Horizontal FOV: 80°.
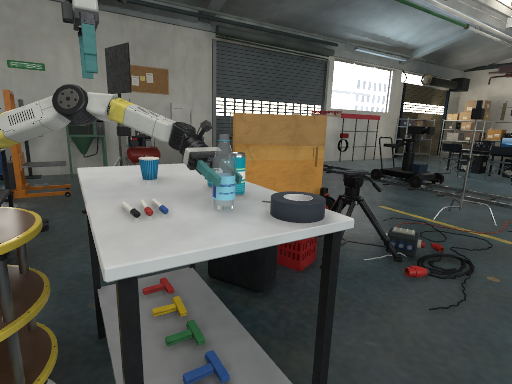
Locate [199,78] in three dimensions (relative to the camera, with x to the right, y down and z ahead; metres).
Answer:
(-1.457, -2.927, 7.823)

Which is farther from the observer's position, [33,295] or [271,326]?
[271,326]

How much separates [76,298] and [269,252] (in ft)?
4.511

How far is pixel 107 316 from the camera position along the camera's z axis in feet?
4.673

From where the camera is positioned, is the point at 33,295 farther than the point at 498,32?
No

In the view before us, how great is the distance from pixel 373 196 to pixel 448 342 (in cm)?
392.6

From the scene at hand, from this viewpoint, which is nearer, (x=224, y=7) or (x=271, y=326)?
(x=271, y=326)

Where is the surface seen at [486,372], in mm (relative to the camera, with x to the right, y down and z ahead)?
(1188, 930, 1564)

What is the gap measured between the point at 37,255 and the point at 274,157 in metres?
3.057

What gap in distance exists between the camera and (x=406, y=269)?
101.06 inches

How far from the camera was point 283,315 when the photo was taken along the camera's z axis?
6.493ft

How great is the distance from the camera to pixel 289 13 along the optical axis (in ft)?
26.066

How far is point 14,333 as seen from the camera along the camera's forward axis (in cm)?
83.3

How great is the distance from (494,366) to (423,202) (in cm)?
395.8

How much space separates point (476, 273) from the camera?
2.647 meters

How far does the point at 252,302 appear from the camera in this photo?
2112mm

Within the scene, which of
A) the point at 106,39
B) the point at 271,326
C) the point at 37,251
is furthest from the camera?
the point at 106,39

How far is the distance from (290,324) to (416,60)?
13.461 metres

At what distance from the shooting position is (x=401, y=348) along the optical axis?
5.628ft

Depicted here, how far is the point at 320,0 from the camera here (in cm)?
746.1

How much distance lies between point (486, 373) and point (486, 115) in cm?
1491.7

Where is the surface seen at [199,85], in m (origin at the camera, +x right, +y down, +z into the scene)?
(-1.464, -2.759, 7.860)

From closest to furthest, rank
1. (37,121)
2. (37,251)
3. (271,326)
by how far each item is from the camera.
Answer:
(37,121), (271,326), (37,251)
